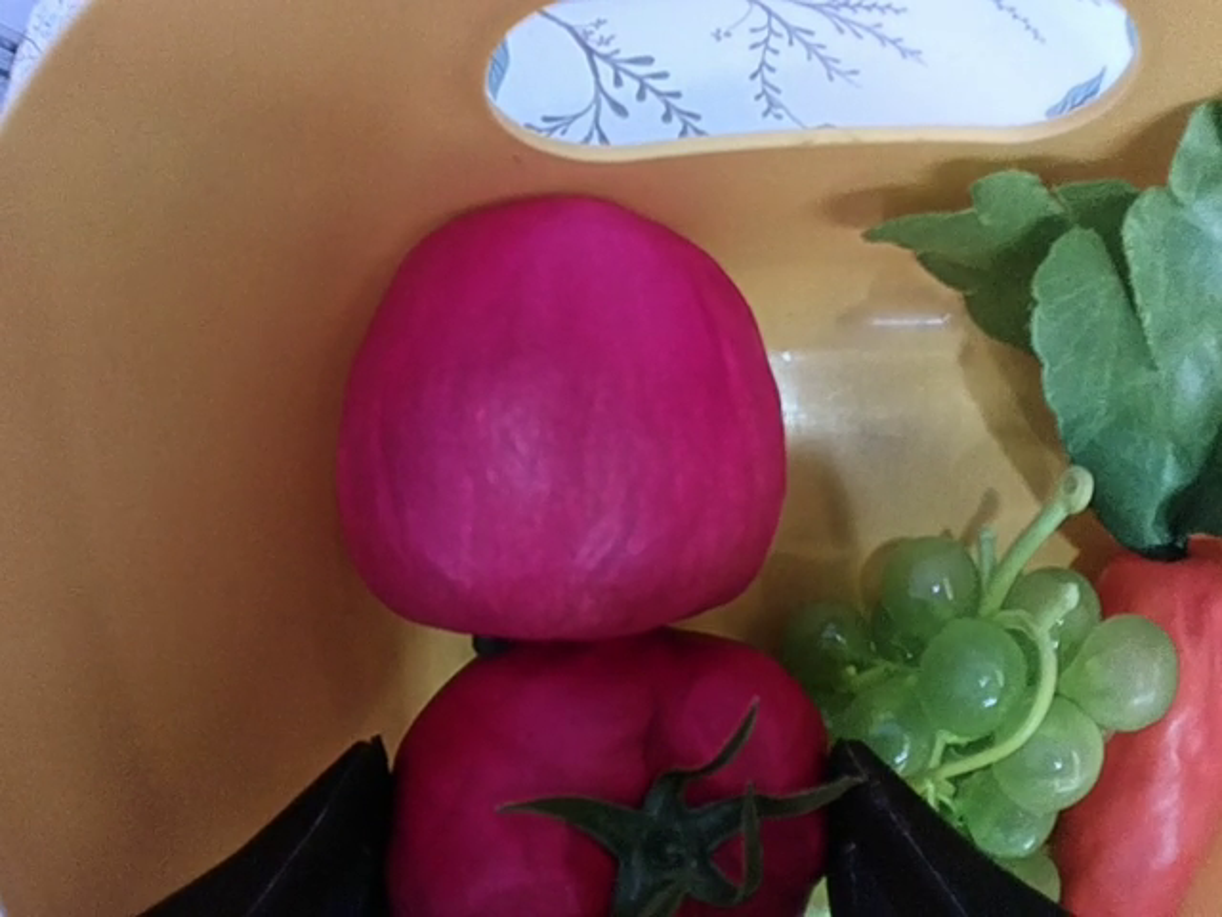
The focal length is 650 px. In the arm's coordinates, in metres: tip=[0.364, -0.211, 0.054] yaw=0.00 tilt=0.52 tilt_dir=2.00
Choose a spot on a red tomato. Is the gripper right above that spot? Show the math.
Red tomato: at (541, 721)
Spot straight below the gripper: (607, 779)
Gap right in the picture: about -0.005 m
Gap up in the picture: about 0.016 m
Picture right, in the arm's axes = (cos(yaw), sin(yaw)) = (cos(0.00), sin(0.00)) = (1.000, 0.000)
Picture up, in the arm's axes = (-sin(yaw), cos(yaw)) = (0.000, 1.000)
Move = gap right * picture right + gap up * picture up = -0.005 * (1.000, 0.000) + 0.016 * (0.000, 1.000) = (-0.005, 0.016) m
New position = tip + move = (0.364, -0.211) + (-0.005, 0.016) = (0.359, -0.195) m
Distance to move = sqrt((-0.005)^2 + 0.016^2) = 0.017 m
Lined up (within 0.02 m)? 0.017 < 0.02, so yes
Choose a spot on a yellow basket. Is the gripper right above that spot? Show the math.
Yellow basket: at (218, 195)
Spot straight below the gripper: (607, 779)
Gap right in the picture: about -0.041 m
Gap up in the picture: about 0.084 m
Picture right, in the arm's axes = (cos(yaw), sin(yaw)) = (cos(0.00), sin(0.00)) = (1.000, 0.000)
Picture up, in the arm's axes = (-sin(yaw), cos(yaw)) = (0.000, 1.000)
Move = gap right * picture right + gap up * picture up = -0.041 * (1.000, 0.000) + 0.084 * (0.000, 1.000) = (-0.041, 0.084) m
New position = tip + move = (0.364, -0.211) + (-0.041, 0.084) = (0.323, -0.127) m
Distance to move = sqrt((-0.041)^2 + 0.084^2) = 0.093 m
Lined up (within 0.02 m)? 0.093 >= 0.02, so no
